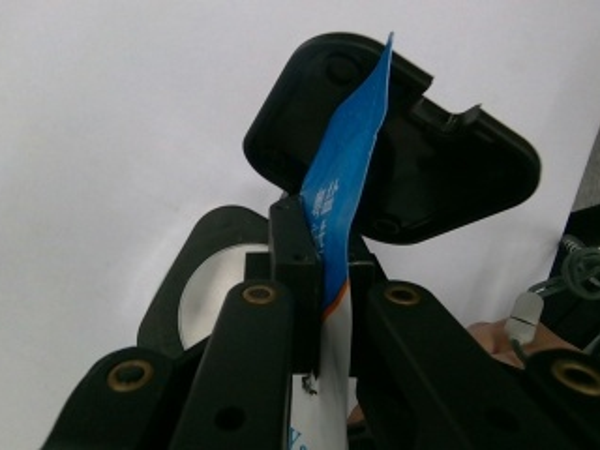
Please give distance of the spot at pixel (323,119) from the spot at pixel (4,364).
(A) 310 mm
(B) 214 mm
B
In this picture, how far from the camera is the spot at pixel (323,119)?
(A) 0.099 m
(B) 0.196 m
A
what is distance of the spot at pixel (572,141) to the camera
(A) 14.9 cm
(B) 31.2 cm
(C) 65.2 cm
B
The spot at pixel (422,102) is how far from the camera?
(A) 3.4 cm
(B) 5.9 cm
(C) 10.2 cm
C
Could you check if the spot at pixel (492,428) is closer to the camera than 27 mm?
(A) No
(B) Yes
A
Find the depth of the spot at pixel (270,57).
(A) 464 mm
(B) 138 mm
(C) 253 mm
C
